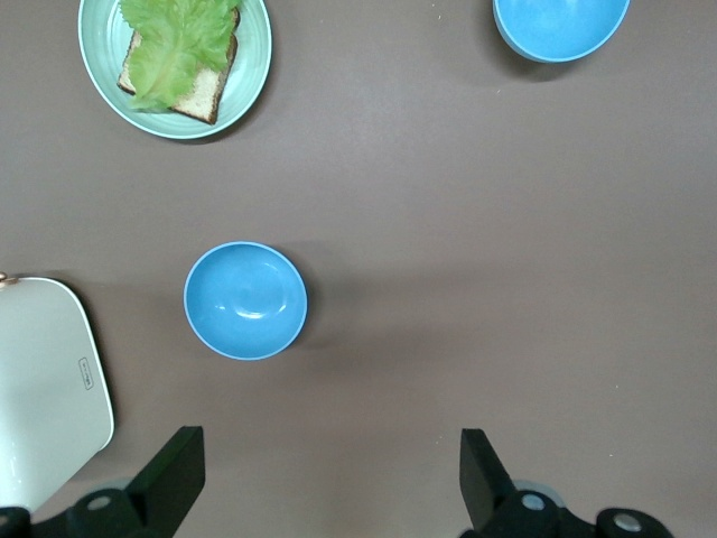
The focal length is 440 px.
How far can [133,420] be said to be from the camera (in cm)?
55.9

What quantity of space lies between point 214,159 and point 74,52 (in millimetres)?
186

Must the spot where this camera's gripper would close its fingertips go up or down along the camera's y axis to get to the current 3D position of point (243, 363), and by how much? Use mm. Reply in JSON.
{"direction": "down", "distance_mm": 50}

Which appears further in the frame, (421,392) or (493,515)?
(421,392)

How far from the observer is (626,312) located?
0.532 metres

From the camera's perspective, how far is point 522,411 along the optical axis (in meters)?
0.558

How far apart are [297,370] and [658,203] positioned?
0.477m

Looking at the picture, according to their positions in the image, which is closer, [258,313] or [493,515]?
[493,515]

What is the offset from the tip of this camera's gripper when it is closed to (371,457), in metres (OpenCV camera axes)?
(0.023, 0.180, 0.406)

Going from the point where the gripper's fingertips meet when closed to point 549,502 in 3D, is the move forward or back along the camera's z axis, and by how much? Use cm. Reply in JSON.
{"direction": "back", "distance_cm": 6.2}

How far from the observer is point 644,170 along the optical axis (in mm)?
498

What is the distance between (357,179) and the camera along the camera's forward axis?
1.638 feet

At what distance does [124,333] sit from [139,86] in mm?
289

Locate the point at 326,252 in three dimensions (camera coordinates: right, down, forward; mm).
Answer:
(-42, -25, 516)

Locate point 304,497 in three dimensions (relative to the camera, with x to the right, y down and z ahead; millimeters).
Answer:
(-78, 301, 582)

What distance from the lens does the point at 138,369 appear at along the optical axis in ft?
1.788

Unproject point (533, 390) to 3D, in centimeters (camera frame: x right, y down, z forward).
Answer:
(21.9, 14.9, 55.2)

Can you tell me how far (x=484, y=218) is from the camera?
508mm

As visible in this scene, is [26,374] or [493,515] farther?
[26,374]

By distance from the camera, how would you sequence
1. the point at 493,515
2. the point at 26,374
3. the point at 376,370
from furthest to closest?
the point at 376,370 → the point at 26,374 → the point at 493,515

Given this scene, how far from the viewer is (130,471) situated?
1.883 ft

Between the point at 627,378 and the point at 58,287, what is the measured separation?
2.318 feet

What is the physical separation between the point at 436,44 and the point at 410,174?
0.464 feet

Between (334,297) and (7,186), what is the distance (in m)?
0.401

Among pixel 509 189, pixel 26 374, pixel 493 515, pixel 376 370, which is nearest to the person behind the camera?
pixel 493 515

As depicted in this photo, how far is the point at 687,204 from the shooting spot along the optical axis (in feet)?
1.659

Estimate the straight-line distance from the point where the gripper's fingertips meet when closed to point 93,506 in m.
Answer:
0.082
